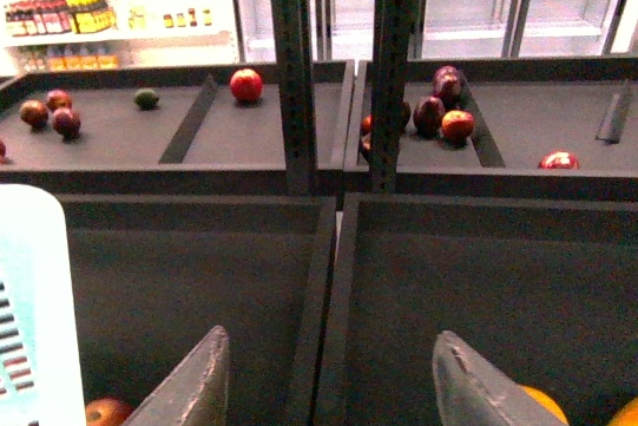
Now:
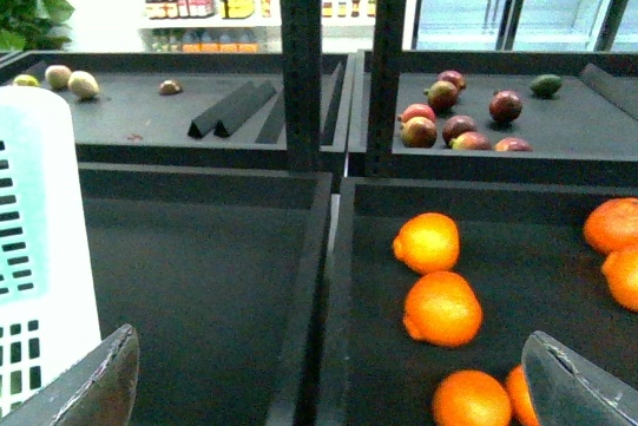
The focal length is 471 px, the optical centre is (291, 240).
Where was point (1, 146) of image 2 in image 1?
out of view
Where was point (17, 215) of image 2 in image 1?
[11, 318]
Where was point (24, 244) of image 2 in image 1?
[21, 345]
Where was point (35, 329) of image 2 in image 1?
out of view
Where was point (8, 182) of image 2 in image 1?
[0, 286]
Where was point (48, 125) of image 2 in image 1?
[41, 228]
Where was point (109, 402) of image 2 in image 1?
on the gripper
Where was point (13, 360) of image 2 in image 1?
out of view
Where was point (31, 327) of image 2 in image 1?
out of view
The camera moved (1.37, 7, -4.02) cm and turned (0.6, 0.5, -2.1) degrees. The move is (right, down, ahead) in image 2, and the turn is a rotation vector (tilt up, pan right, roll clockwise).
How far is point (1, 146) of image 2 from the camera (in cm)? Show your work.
Same point in image 1: out of view, so can't triangulate
Depth ≈ 33.3 cm
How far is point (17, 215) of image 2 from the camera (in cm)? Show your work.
Same point in image 1: (11, 318)
Lens distortion: small
Without the rotation = (11, 318) rotated by (-0.6, -0.5, 2.1) degrees = (2, 313)
Parallax in y = 313 - 215 = 98 px
Pixels from centre = 313 - 240 = 73 px
Depth = (focal length × move down - pixels from centre × move ahead) / parallax = (471 × 7 - 73 × (-4.02)) / 98 = (3297 - (-293.46)) / 98 = 3590.46 / 98 = 36.6 cm
